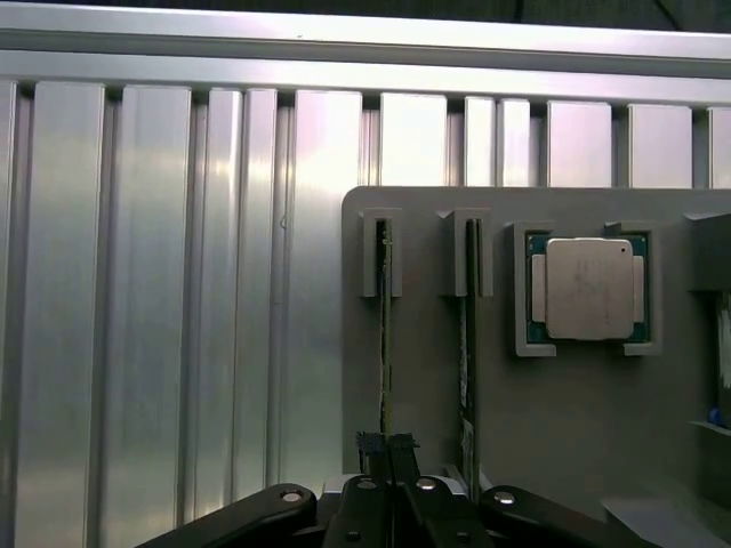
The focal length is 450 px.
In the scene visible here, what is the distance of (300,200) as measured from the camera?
0.675 ft

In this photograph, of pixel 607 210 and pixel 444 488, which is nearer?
pixel 444 488

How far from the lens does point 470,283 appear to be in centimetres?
17.6

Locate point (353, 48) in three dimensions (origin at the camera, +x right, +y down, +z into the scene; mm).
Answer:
(-5, -110, 212)

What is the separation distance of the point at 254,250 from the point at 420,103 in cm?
10.4

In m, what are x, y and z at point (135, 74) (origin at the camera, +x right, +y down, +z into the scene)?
(-0.106, -0.095, 0.206)

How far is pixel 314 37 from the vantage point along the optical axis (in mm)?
210

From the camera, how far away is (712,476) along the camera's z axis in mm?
195

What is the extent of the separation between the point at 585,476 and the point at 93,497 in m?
0.221

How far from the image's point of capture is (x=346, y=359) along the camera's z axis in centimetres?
19.9

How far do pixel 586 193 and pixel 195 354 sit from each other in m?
0.193

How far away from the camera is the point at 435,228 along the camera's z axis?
0.201 m

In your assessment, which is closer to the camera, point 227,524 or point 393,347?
point 227,524

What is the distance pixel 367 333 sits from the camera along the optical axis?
0.199 meters

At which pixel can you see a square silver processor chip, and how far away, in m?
(583, 289), 0.188 m

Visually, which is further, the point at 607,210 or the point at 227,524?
the point at 607,210

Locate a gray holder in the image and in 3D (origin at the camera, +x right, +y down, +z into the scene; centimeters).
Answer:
[428, 377], at (2.8, 4.3, 19.7)

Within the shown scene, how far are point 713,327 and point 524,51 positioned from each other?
0.156 meters

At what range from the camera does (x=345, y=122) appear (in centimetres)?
20.9

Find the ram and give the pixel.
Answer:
[384, 344]
